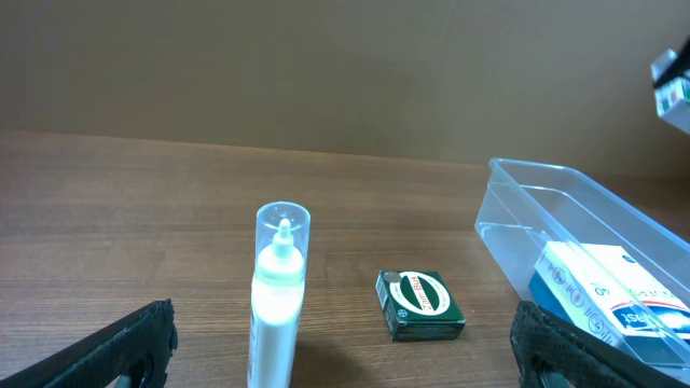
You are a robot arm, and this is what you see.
The move that takes the tool tip to the bottle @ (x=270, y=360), in its own frame, is 4 cm left, 10 cm down and 7 cm forward.
Lining my fingers up with the container @ (x=525, y=199) takes a sideways move of 19 cm right.
To be in line with the green box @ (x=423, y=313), the fingertips should slide 7 cm right.
The gripper's remaining advance to be level with the container @ (x=525, y=199) is 26 cm.
